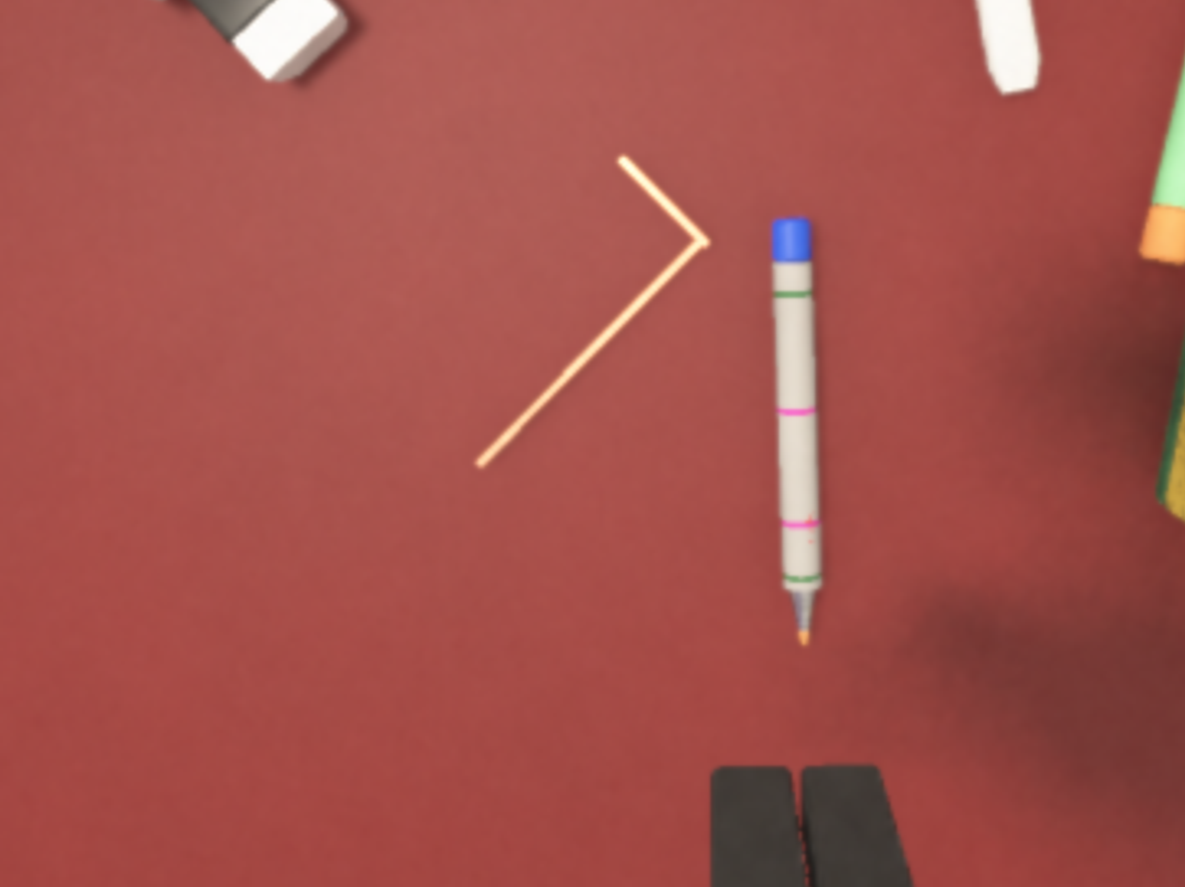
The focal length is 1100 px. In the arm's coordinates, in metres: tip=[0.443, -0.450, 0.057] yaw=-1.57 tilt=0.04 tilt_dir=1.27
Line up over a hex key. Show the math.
Hex key: at (623, 315)
Where the gripper would land: (773, 504)
Gap right in the picture ≈ -0.035 m
Gap up in the picture ≈ 0.047 m
Picture right, in the arm's axes = (cos(yaw), sin(yaw)) = (cos(-1.57), sin(-1.57)) = (0.001, -1.000)
Picture up, in the arm's axes = (-sin(yaw), cos(yaw)) = (1.000, 0.001)
Move = gap right × picture right + gap up × picture up = -0.035 × (0.001, -1.000) + 0.047 × (1.000, 0.001) = (0.047, 0.035) m
Goal = tip + move = (0.443, -0.450) + (0.047, 0.035) = (0.490, -0.415) m
Distance to move = √(0.047² + 0.035²) = 0.059 m
Lined up already (within 0.02 m)? 0.059 ≥ 0.02, so no
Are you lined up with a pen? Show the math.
Pen: at (797, 417)
Where the gripper would land: (773, 504)
Gap right in the picture ≈ 0.006 m
Gap up in the picture ≈ 0.023 m
Picture right, in the arm's axes = (cos(yaw), sin(yaw)) = (cos(-1.57), sin(-1.57)) = (0.001, -1.000)
Picture up, in the arm's axes = (-sin(yaw), cos(yaw)) = (1.000, 0.001)
Move = gap right × picture right + gap up × picture up = 0.006 × (0.001, -1.000) + 0.023 × (1.000, 0.001) = (0.023, -0.006) m
Goal = tip + move = (0.443, -0.450) + (0.023, -0.006) = (0.466, -0.456) m
Distance to move = √(0.023² + (-0.006)²) = 0.024 m
Lined up (within 0.02 m)? 0.024 ≥ 0.02, so no
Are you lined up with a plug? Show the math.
Plug: at (1006, 24)
Where the gripper would land: (773, 504)
Gap right in the picture ≈ 0.054 m
Gap up in the picture ≈ 0.113 m
Picture right, in the arm's axes = (cos(yaw), sin(yaw)) = (cos(-1.57), sin(-1.57)) = (0.001, -1.000)
Picture up, in the arm's axes = (-sin(yaw), cos(yaw)) = (1.000, 0.001)
Move = gap right × picture right + gap up × picture up = 0.054 × (0.001, -1.000) + 0.113 × (1.000, 0.001) = (0.113, -0.054) m
Goal = tip + move = (0.443, -0.450) + (0.113, -0.054) = (0.556, -0.504) m
Distance to move = √(0.113² + (-0.054)²) = 0.125 m
Lined up (within 0.02 m)? 0.125 ≥ 0.02, so no
